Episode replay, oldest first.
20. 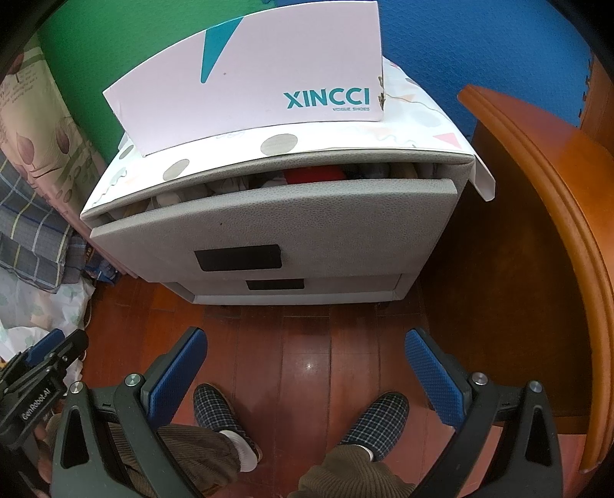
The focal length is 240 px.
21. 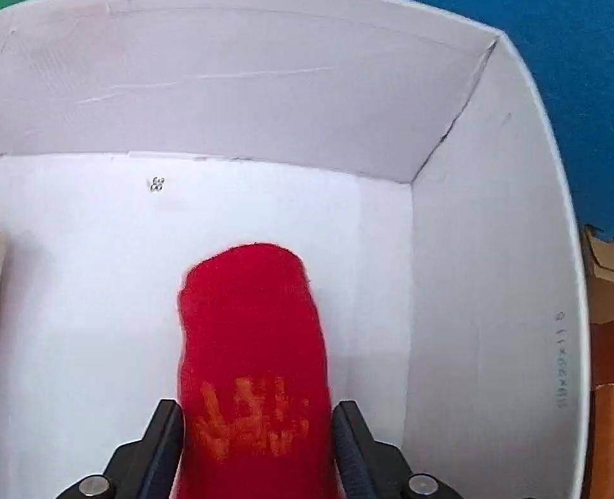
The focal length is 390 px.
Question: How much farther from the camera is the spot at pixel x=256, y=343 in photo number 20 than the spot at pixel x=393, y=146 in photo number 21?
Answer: 13.8 in

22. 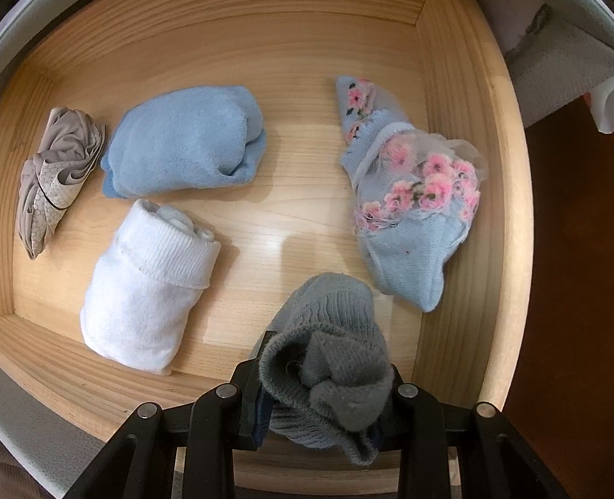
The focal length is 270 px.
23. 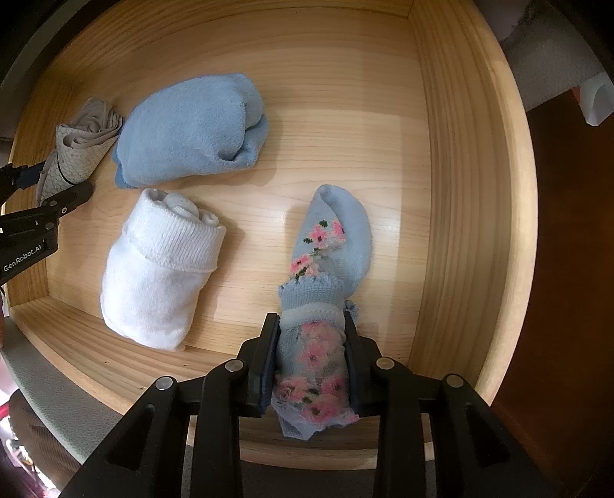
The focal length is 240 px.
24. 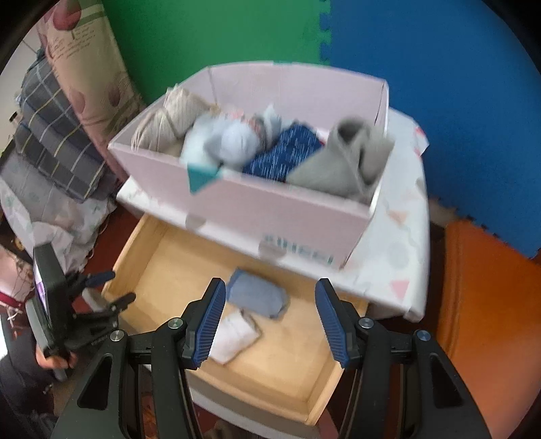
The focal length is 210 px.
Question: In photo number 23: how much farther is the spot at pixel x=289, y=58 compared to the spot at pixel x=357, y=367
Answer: 1.5 in

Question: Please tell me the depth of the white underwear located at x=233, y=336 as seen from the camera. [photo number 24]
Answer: 10.7 in

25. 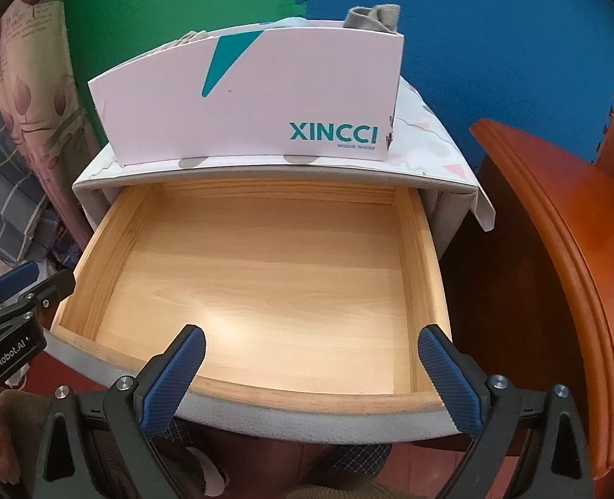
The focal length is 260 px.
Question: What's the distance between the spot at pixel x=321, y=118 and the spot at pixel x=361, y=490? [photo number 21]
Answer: 6.5 in

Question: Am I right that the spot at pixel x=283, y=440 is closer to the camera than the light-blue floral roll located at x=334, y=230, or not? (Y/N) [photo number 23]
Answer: Y

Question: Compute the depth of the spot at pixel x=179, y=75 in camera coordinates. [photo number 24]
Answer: 18.6 in

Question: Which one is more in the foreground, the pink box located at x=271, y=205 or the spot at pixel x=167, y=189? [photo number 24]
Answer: the pink box located at x=271, y=205

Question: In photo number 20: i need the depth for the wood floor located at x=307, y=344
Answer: 21.0 in

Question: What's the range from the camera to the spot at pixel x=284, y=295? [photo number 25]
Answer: 11.6 in

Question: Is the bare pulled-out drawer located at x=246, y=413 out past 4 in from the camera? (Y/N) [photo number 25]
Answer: Y

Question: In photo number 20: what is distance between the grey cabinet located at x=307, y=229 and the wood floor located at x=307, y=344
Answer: 15.4 in

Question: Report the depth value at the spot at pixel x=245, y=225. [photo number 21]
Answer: 8.1 in

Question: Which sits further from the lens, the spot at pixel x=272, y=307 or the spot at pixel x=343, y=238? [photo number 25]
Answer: the spot at pixel x=343, y=238

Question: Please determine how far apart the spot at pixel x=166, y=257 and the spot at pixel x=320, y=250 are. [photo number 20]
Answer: 7.6 in

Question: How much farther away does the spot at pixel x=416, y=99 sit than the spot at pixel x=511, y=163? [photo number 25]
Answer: 5.1 in

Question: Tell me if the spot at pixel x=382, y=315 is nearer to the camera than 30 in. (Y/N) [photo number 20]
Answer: Y

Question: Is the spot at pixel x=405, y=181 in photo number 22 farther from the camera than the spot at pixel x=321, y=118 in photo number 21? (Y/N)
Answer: N

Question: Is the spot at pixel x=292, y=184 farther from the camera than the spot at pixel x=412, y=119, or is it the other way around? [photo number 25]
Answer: the spot at pixel x=292, y=184

